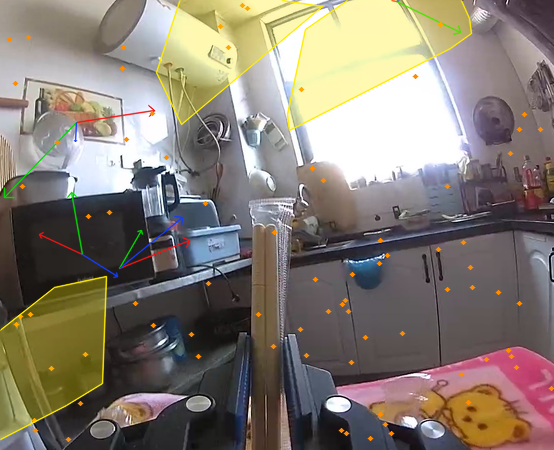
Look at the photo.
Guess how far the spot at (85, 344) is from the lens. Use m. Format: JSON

{"answer_m": 0.96}

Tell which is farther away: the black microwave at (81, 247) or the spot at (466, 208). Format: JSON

{"answer": "spot at (466, 208)"}

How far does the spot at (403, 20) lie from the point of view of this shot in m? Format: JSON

{"answer_m": 1.83}

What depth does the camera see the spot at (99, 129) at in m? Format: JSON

{"answer_m": 1.27}

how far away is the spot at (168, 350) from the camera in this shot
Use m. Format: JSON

{"answer_m": 0.89}

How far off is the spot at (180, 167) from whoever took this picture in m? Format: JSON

{"answer_m": 1.75}

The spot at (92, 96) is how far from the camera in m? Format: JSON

{"answer_m": 1.25}

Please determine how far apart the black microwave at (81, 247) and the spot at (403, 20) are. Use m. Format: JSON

{"answer_m": 2.46}

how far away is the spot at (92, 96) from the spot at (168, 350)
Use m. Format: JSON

{"answer_m": 1.25}

